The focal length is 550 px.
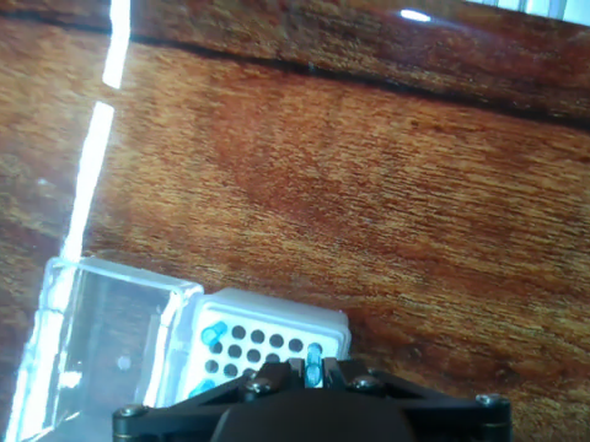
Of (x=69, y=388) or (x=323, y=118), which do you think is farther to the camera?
(x=69, y=388)

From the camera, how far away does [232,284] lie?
0.359 meters

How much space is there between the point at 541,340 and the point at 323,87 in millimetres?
207

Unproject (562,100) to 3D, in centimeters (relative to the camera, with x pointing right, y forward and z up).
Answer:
(16.2, 33.0, 7.3)

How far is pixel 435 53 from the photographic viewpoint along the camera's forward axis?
1.110 feet

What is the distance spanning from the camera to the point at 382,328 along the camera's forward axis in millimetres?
349

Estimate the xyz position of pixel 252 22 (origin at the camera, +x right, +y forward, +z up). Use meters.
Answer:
(-0.027, 0.351, 0.125)

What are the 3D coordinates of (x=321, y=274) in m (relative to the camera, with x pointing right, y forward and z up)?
(0.017, 0.352, -0.034)

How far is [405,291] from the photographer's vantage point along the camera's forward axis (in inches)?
13.64

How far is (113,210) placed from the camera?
36.6 cm

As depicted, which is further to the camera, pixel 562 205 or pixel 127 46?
pixel 127 46

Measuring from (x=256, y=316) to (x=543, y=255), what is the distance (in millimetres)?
183

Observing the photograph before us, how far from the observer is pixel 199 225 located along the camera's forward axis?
1.181ft

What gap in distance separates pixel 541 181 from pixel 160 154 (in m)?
0.239

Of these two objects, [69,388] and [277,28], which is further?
[69,388]

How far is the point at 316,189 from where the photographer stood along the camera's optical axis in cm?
35.0

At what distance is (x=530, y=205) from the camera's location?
33.5 centimetres

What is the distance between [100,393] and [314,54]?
0.848 feet

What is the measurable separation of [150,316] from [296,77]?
17.9 centimetres

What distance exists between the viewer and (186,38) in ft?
1.168

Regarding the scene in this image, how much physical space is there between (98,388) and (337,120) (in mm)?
232
